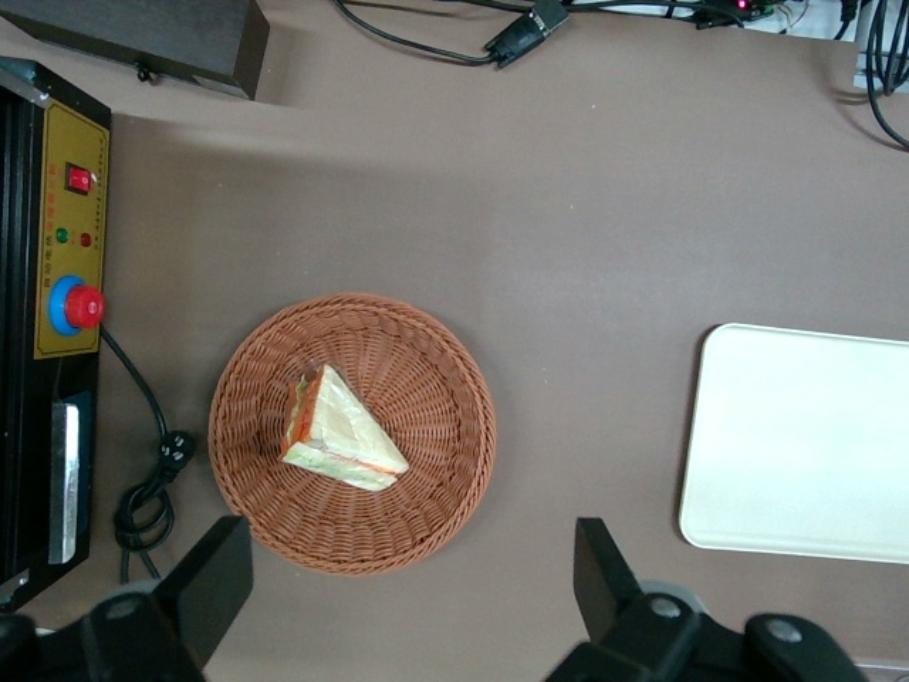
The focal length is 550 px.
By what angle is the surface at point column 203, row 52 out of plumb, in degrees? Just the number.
87
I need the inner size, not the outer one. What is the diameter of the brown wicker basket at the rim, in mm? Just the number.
274
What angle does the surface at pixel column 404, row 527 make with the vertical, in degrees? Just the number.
44
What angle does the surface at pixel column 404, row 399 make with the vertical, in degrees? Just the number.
88
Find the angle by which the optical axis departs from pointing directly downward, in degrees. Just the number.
4
